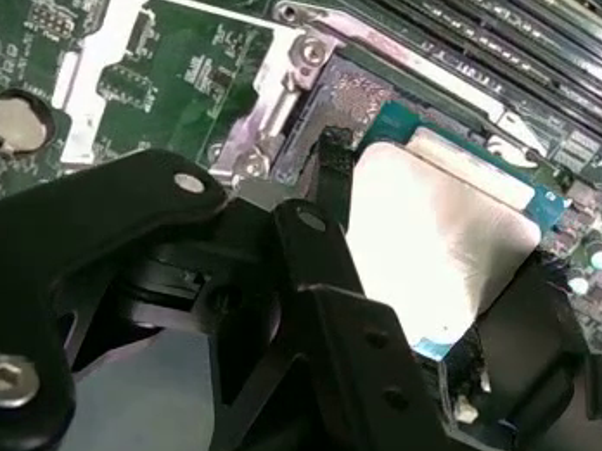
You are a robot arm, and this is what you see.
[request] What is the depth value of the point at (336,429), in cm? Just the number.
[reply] 7.2
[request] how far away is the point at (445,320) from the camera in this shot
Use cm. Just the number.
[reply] 15.5
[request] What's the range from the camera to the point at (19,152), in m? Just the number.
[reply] 0.261
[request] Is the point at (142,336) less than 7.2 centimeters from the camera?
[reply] No.
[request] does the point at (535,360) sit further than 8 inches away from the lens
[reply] No.
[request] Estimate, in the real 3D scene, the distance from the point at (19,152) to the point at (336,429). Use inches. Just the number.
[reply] 8.7
